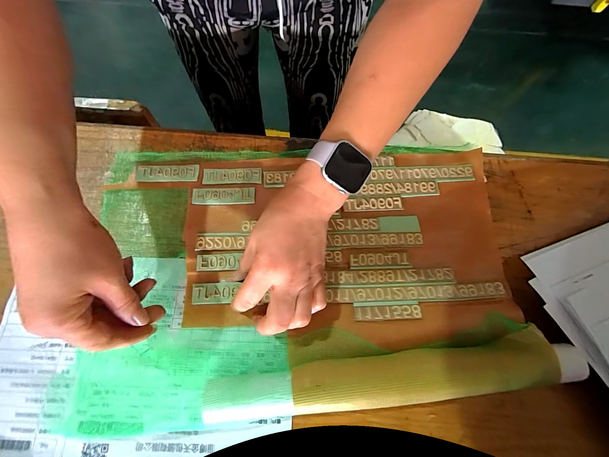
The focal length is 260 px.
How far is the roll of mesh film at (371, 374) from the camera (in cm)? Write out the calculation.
Opposite edges: (203, 403), (578, 349)
Physical span ≈ 34.3 cm
Span in pixels = √((578 - 203)² + (403 - 349)²) = 379 px
Depth = focal length · physical span / span in pixels = 260 · 34.3 / 379 = 23.5 cm
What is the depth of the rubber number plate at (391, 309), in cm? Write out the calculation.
Opposite edges: (353, 312), (420, 310)
Physical span ≈ 6.8 cm
Span in pixels = √((420 - 353)² + (312 - 310)²) = 67 px
Depth = focal length · physical span / span in pixels = 260 · 6.8 / 67 = 26.4 cm
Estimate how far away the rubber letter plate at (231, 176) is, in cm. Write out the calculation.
Opposite edges: (202, 176), (261, 175)
Physical span ≈ 7.2 cm
Span in pixels = √((261 - 202)² + (176 - 175)²) = 59 px
Depth = focal length · physical span / span in pixels = 260 · 7.2 / 59 = 31.7 cm
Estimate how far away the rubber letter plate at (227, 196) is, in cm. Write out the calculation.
Opposite edges: (192, 196), (254, 196)
Physical span ≈ 7.4 cm
Span in pixels = 254 - 192 = 62 px
Depth = focal length · physical span / span in pixels = 260 · 7.4 / 62 = 31.0 cm
